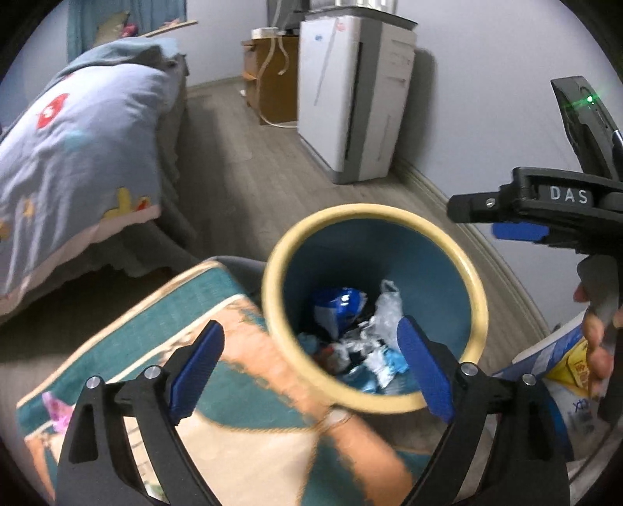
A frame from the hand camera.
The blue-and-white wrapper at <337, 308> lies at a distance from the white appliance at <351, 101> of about 22 inches.
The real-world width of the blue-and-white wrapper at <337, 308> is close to 3 inches.
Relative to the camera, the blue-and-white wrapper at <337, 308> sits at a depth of 14 inches.
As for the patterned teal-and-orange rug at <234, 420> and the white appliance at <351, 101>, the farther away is the white appliance.
